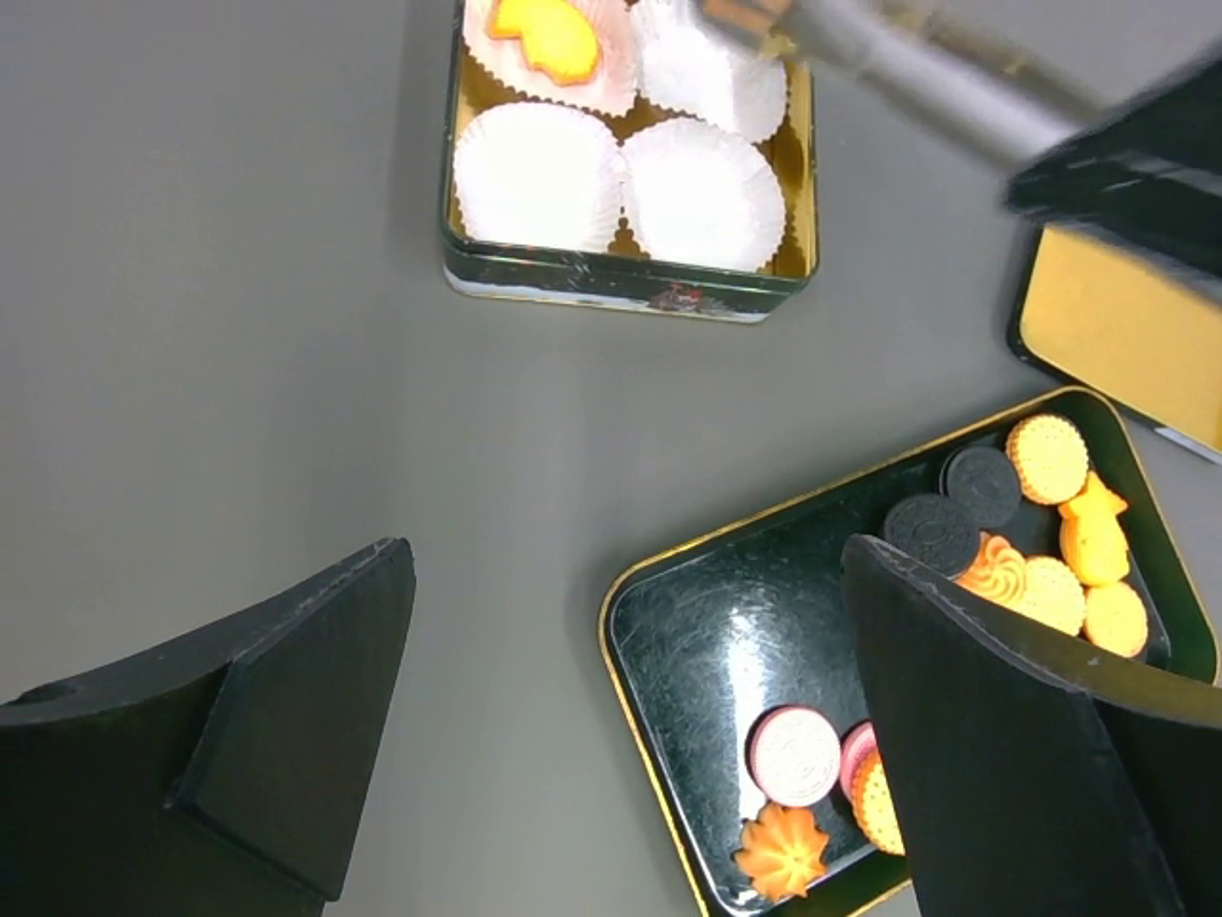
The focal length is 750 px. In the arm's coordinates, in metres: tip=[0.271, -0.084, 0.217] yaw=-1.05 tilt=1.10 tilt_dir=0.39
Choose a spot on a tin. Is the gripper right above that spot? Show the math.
Tin: pixel (621, 287)
Going straight down, the gripper lands at: (520, 594)
Offset right in the picture ≈ 0.039 m
Offset up in the picture ≈ 0.140 m
Picture right, in the arm's axes = (cos(yaw), sin(yaw)) = (cos(-1.05), sin(-1.05)) = (0.498, -0.867)
Picture up, in the arm's axes = (-sin(yaw), cos(yaw)) = (0.867, 0.498)
Move = offset right × picture right + offset up × picture up = 0.039 × (0.498, -0.867) + 0.140 × (0.867, 0.498) = (0.141, 0.036) m
New position = tip + move = (0.271, -0.084) + (0.141, 0.036) = (0.412, -0.048) m
Distance to move = √(0.141² + 0.036²) = 0.146 m
Lined up (within 0.02 m)? 0.146 ≥ 0.02, so no
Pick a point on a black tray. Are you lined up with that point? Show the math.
Black tray: pixel (726, 650)
Going straight down, the gripper lands at: (520, 594)
Offset right in the picture ≈ 0.098 m
Offset up in the picture ≈ -0.025 m
Picture right, in the arm's axes = (cos(yaw), sin(yaw)) = (cos(-1.05), sin(-1.05)) = (0.498, -0.867)
Picture up, in the arm's axes = (-sin(yaw), cos(yaw)) = (0.867, 0.498)
Move = offset right × picture right + offset up × picture up = 0.098 × (0.498, -0.867) + (-0.025) × (0.867, 0.498) = (0.027, -0.097) m
New position = tip + move = (0.271, -0.084) + (0.027, -0.097) = (0.298, -0.181) m
Distance to move = √(0.027² + (-0.097)²) = 0.101 m
Lined up (within 0.02 m)? 0.101 ≥ 0.02, so no
